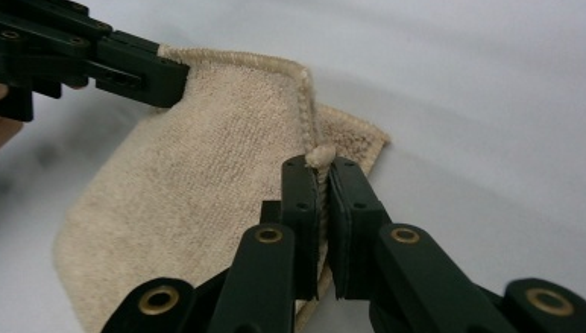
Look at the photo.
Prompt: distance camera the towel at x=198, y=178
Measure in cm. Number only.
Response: 13.9

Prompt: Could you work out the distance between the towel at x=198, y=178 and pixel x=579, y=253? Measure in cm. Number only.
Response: 13.6

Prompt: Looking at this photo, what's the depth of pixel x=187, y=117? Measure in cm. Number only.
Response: 15.9

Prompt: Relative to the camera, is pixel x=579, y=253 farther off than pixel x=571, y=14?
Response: No.

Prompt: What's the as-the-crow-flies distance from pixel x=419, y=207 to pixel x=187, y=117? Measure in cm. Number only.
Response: 11.2

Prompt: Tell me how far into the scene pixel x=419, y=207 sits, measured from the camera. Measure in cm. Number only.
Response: 12.6

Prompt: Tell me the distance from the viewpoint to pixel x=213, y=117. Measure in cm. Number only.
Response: 14.6

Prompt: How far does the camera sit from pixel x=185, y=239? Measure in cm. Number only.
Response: 13.1

